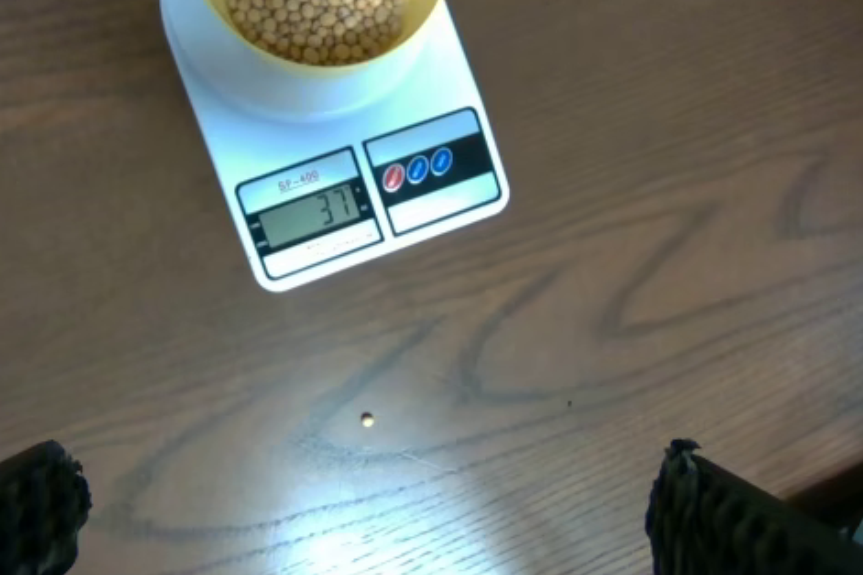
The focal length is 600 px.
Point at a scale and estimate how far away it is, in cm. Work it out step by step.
Position in the image: (358, 165)
Opposite edges: (202, 128), (457, 36)
Apparent span = sqrt((457 - 202)^2 + (128 - 36)^2) = 271 px
Physical span: about 15.0 cm
Depth = focal length * physical span / apparent span = 600 * 15.0 / 271 = 33.2 cm
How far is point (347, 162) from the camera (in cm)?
32.7
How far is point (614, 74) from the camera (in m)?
0.37
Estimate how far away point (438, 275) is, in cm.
35.2
